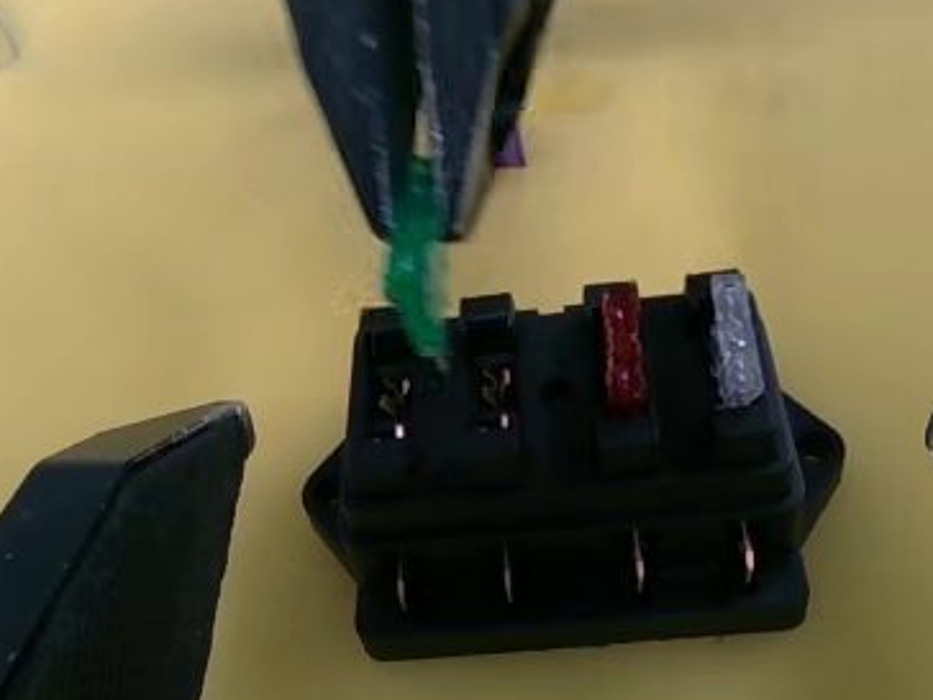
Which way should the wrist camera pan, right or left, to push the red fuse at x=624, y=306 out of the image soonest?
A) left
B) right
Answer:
A)
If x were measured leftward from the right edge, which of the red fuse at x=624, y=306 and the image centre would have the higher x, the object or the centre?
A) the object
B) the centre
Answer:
B)
